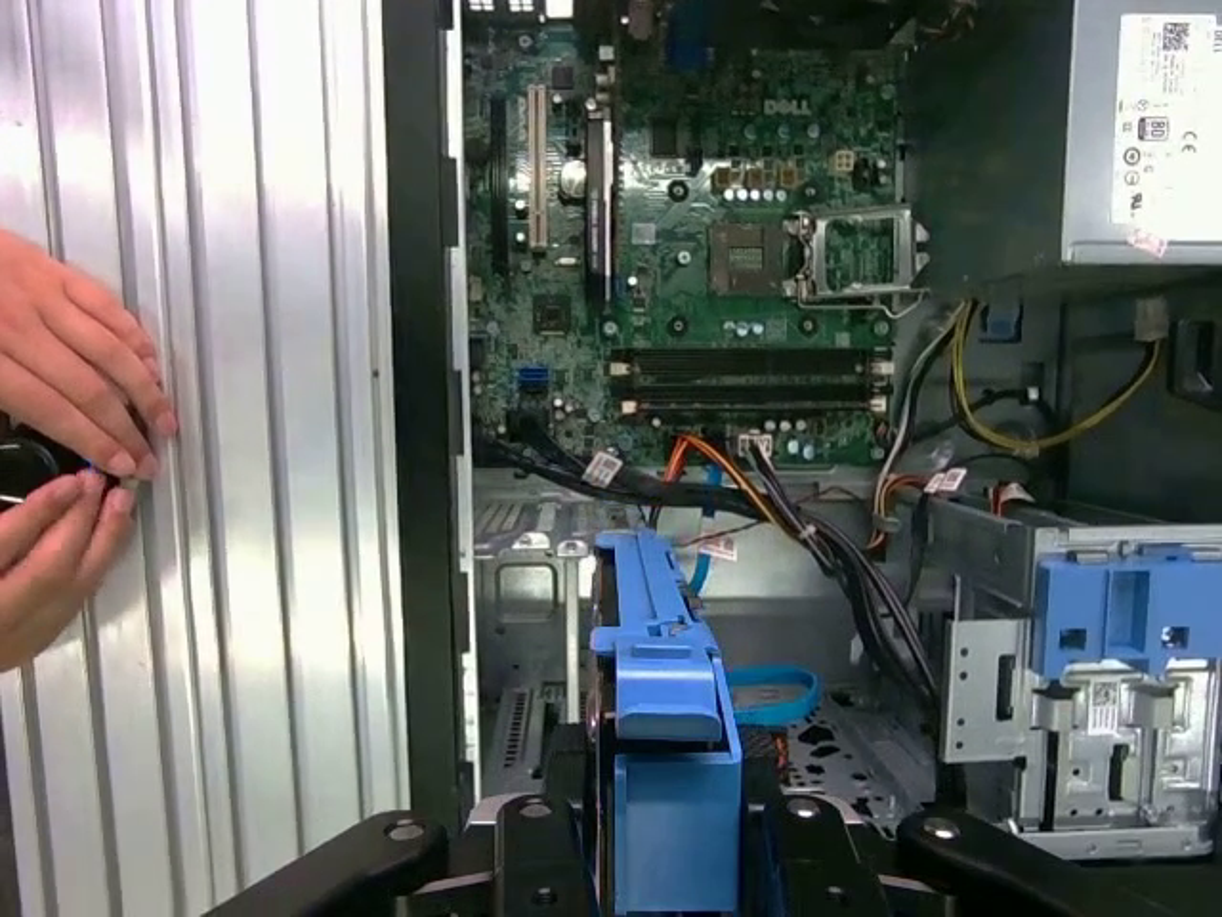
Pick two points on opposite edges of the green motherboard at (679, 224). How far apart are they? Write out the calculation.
Real size ≈ 20.2 cm
Endpoints: (674, 435), (683, 70)
Size in pixels = sqrt((683 - 674)^2 + (435 - 70)^2) = 365 px
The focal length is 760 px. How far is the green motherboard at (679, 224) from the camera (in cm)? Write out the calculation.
Distance = focal length * real size / size in pixels = 760 * 20.2 / 365 = 42.1 cm
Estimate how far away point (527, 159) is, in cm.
41.2
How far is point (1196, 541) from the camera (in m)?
0.304
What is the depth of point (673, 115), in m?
0.419
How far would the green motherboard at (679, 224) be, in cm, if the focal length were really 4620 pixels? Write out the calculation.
Distance = focal length * real size / size in pixels = 4620 * 20.2 / 365 = 255.7 cm
